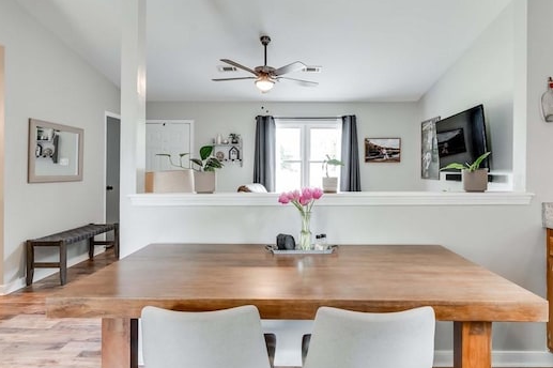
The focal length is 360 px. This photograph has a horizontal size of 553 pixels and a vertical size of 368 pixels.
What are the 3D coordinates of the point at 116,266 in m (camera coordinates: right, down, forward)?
(-0.71, 0.37, 1.68)

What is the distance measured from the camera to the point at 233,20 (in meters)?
3.83

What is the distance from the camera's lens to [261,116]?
21.3ft

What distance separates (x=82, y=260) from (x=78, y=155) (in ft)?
4.53

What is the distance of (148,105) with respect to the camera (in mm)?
6819

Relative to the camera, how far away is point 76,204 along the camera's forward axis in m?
4.93

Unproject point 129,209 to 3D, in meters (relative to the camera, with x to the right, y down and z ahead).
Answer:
(-0.90, 0.15, 2.31)

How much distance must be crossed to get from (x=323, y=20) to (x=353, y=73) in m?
1.45

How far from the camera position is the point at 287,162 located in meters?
6.64

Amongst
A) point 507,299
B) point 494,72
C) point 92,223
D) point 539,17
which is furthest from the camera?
point 92,223

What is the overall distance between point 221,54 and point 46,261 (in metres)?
3.18

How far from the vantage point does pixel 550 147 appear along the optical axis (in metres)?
2.15

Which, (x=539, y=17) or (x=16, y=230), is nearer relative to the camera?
(x=539, y=17)

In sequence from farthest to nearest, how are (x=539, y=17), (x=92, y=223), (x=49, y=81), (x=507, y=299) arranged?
(x=92, y=223) → (x=49, y=81) → (x=539, y=17) → (x=507, y=299)

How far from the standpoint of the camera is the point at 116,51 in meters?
4.77

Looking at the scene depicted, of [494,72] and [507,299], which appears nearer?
[507,299]

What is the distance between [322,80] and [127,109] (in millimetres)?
3611

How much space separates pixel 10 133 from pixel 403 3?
161 inches

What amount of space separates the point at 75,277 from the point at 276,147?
3.70 metres

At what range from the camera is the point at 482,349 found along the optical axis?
125cm

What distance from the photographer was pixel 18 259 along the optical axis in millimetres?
3912

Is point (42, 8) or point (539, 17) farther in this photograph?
point (42, 8)

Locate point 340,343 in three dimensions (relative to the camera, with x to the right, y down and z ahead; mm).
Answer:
(198, 488, 1110)
